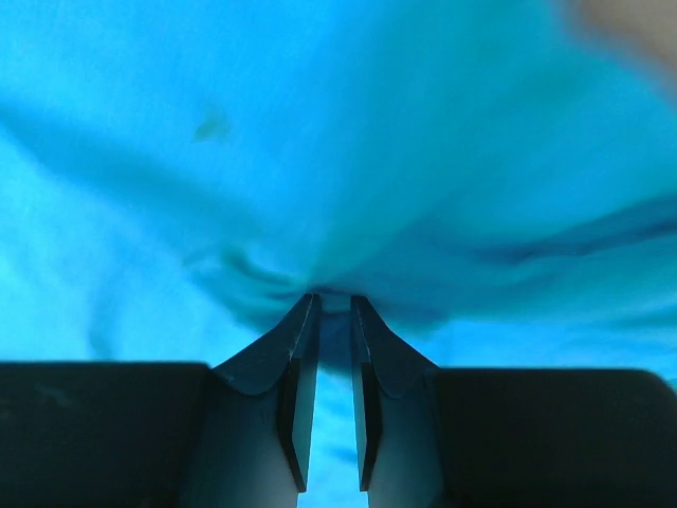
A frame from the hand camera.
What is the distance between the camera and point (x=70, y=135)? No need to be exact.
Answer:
I'd say 13 centimeters.
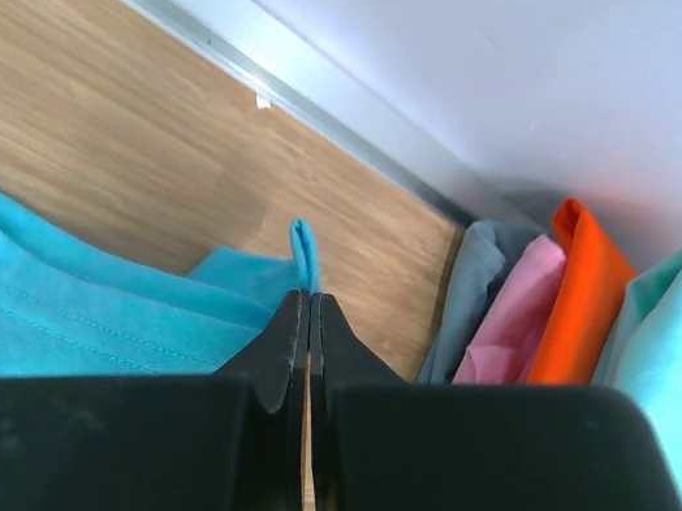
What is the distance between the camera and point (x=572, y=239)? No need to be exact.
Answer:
I'd say 24 centimeters.
